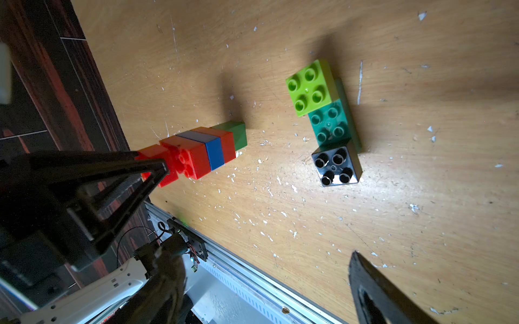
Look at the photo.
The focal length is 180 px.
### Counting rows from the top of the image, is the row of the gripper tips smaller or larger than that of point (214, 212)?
Larger.

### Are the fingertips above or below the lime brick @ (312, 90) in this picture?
Below.

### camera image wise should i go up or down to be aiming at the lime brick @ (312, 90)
Up.

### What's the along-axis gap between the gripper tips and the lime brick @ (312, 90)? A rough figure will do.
9 cm.

